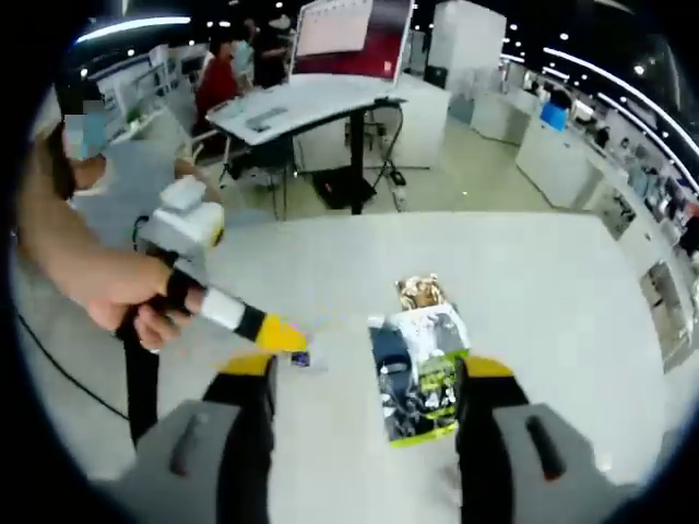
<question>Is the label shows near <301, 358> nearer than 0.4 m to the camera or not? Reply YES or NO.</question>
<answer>YES</answer>
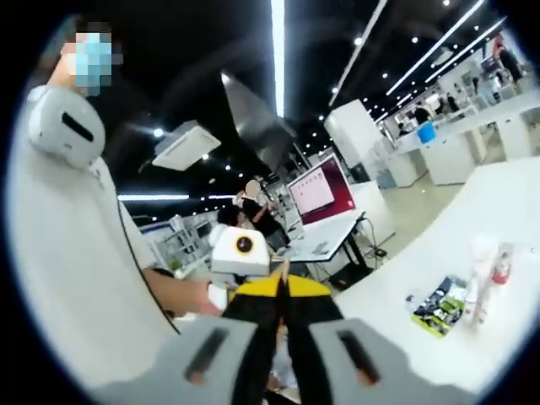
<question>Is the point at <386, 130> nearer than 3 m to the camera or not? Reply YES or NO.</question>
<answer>NO</answer>
